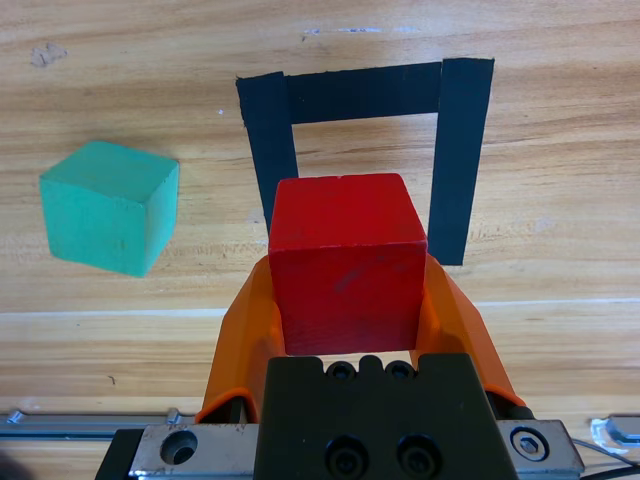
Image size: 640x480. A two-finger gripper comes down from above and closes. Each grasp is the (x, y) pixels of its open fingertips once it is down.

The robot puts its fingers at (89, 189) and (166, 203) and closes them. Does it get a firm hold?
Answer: No

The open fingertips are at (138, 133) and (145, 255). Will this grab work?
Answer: Yes

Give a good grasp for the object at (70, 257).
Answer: [[161, 273], [183, 123]]

